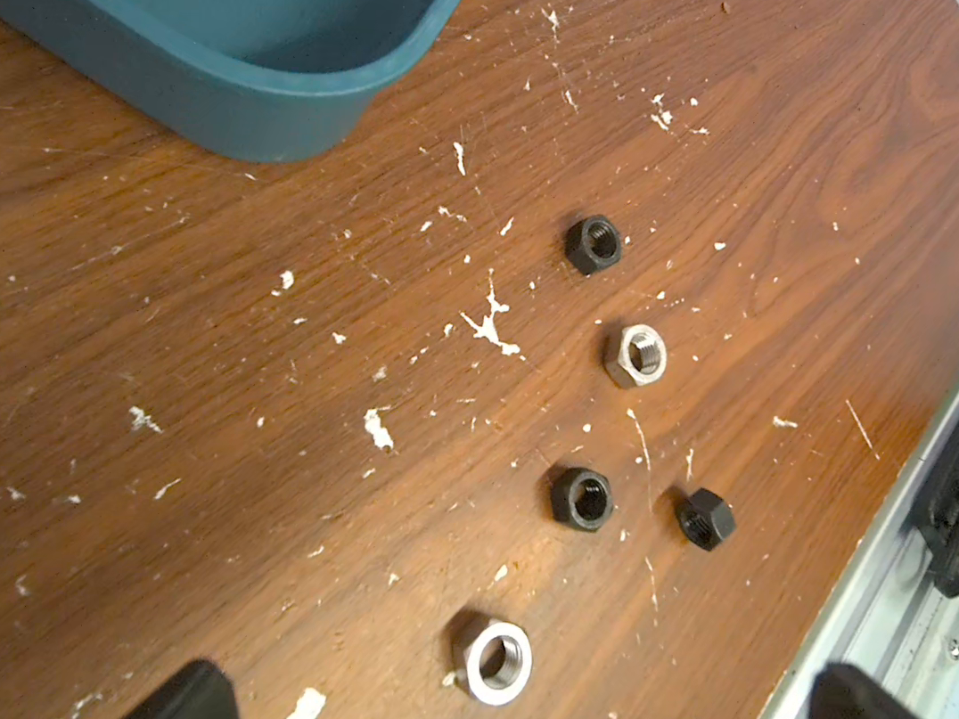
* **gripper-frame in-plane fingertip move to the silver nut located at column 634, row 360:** right by 5.2 cm and down by 4.0 cm
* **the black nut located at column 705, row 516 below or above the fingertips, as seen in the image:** above
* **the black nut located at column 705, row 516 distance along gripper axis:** 12.6 cm
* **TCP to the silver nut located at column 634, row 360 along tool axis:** 16.6 cm
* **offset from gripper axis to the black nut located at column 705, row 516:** right by 7.8 cm and down by 8.5 cm
